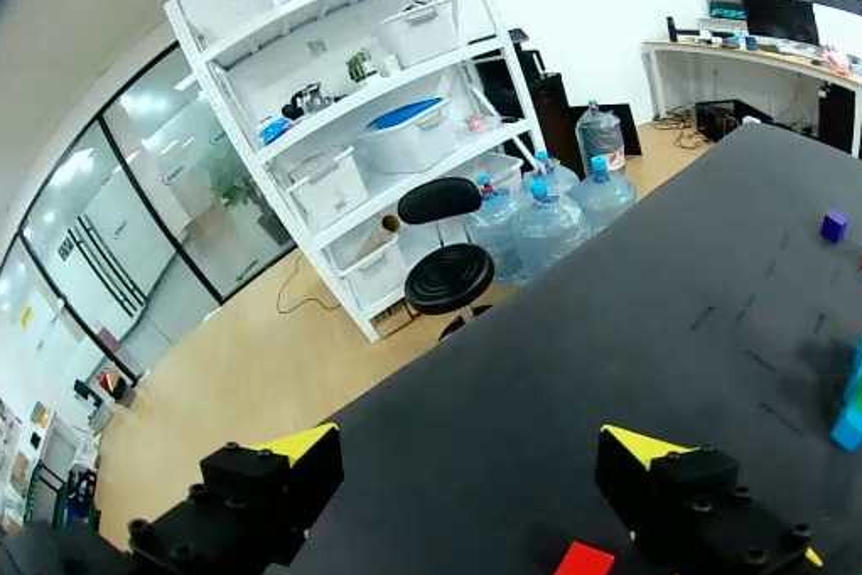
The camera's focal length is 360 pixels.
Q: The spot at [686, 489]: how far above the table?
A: 7.5 inches
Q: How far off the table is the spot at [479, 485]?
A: 0.0 inches
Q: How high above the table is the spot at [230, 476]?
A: 8.8 inches
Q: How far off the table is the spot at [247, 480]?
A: 8.8 inches
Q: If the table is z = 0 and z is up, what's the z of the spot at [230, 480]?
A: 8.8 inches
